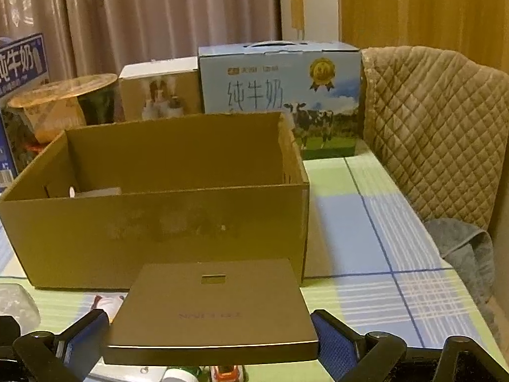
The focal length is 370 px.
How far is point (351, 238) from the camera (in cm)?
45.8
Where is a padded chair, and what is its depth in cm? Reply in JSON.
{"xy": [434, 130], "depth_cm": 67.6}
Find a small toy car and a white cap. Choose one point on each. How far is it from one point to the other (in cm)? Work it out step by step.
Small toy car: pixel (226, 377), depth ~ 29.5 cm
White cap: pixel (181, 379), depth ~ 28.8 cm
Offset across the image ~ 3.7 cm
Depth offset = 29.5 - 28.8 = 0.7 cm
Straight-line distance = sqrt(offset across the image**2 + depth offset**2) = sqrt(3.7**2 + 0.7**2) = 3.8 cm
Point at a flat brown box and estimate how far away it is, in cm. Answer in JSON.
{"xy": [215, 310], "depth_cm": 13.5}
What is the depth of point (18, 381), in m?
0.079
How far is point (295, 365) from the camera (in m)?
0.317
